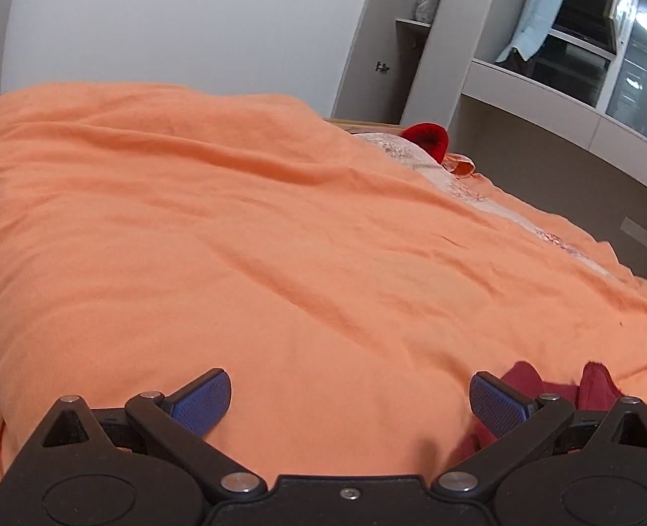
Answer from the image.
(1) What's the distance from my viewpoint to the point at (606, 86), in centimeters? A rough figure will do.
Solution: About 159cm
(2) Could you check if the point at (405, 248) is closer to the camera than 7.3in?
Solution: No
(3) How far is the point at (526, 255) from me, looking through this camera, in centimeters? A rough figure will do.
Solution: About 44cm
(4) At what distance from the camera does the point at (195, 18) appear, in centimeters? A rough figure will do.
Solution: About 112cm
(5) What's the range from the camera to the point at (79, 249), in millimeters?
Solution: About 191mm
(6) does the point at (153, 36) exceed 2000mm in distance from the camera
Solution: No
